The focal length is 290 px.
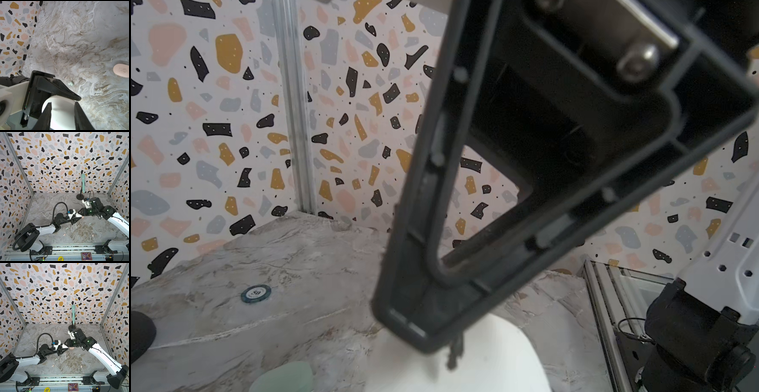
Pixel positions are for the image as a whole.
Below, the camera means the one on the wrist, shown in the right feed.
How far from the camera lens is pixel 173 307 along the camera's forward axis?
1.377ft

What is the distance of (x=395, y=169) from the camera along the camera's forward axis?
72.0 centimetres

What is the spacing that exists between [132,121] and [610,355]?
78.0cm

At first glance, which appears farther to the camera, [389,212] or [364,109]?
[389,212]

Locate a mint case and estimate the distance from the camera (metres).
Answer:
(280, 388), 0.295 metres

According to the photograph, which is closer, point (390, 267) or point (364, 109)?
point (390, 267)

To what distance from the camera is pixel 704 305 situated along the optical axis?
0.28m

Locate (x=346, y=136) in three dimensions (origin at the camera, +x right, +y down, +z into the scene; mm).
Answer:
(-240, -135, 728)

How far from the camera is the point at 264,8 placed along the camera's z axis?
0.62 meters

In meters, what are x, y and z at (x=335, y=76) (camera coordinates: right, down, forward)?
(-0.252, -0.255, 0.693)

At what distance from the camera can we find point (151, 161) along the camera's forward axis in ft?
1.59

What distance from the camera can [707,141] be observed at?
5.6 centimetres

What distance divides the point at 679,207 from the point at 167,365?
2.775ft

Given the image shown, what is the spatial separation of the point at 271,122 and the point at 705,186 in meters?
0.92

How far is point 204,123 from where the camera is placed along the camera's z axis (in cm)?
55.0

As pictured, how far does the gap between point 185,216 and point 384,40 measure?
0.50 meters

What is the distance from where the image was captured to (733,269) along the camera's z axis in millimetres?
260

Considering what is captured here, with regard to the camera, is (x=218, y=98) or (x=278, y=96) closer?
(x=218, y=98)
